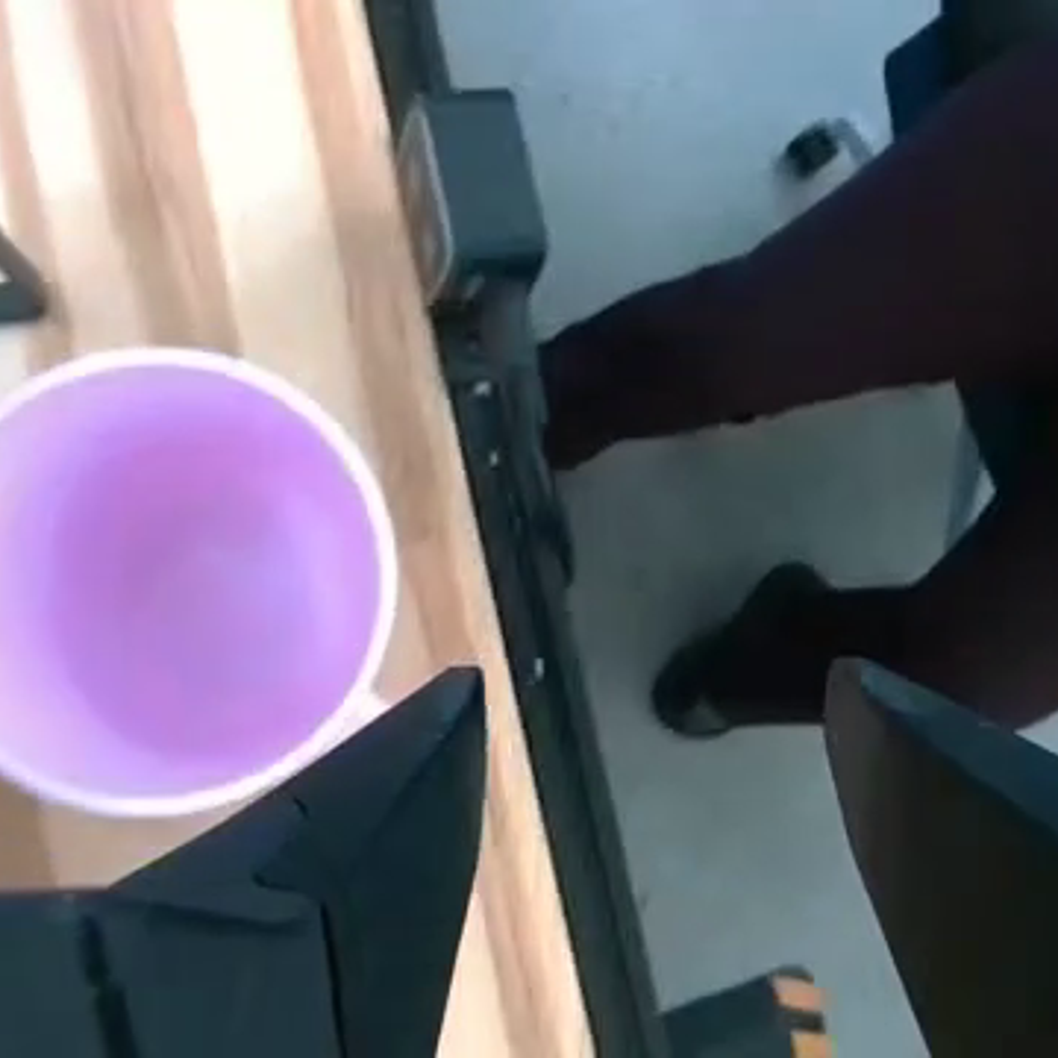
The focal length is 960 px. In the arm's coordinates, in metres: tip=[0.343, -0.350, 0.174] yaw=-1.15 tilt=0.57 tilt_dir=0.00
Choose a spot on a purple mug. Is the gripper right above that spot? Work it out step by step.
Purple mug: at (148, 577)
Where the gripper would land: (451, 699)
Gap right in the image: about -0.082 m
Gap up in the image: about 0.031 m
Image right, in the arm's axes = (cos(yaw), sin(yaw)) = (cos(-1.15), sin(-1.15)) = (0.408, -0.913)
Image up, in the arm's axes = (-sin(yaw), cos(yaw)) = (0.913, 0.408)
Move = gap right * image right + gap up * image up = -0.082 * (0.408, -0.913) + 0.031 * (0.913, 0.408) = (-0.005, 0.088) m
New position = tip + move = (0.343, -0.350) + (-0.005, 0.088) = (0.338, -0.262) m
Distance to move = sqrt((-0.005)^2 + 0.088^2) = 0.088 m
Lined up (within 0.02 m)? 0.088 >= 0.02, so no
